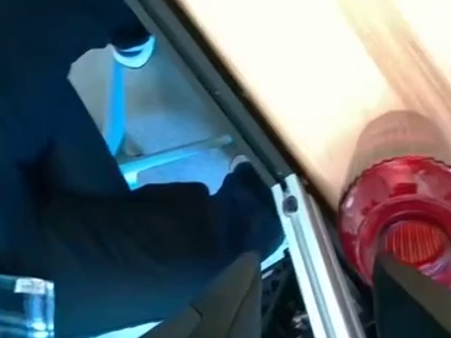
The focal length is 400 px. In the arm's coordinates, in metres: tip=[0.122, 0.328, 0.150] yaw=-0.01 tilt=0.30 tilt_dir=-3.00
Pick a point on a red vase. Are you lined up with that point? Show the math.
Red vase: pixel (410, 221)
Spot straight below the gripper: (374, 138)
Error right in the image ≈ 0.022 m
Error up in the image ≈ 0.003 m
Image right, in the arm's axes = (cos(yaw), sin(yaw)) = (cos(-0.01), sin(-0.01)) = (1.000, -0.010)
Image up, in the arm's axes = (-sin(yaw), cos(yaw)) = (0.010, 1.000)
Move = error right × image right + error up × image up = 0.022 × (1.000, -0.010) + 0.003 × (0.010, 1.000) = (0.022, 0.003) m
New position = tip + move = (0.122, 0.328) + (0.022, 0.003) = (0.144, 0.331) m
Distance to move = √(0.022² + 0.003²) = 0.022 m
Lined up (within 0.02 m)? 0.022 ≥ 0.02, so no
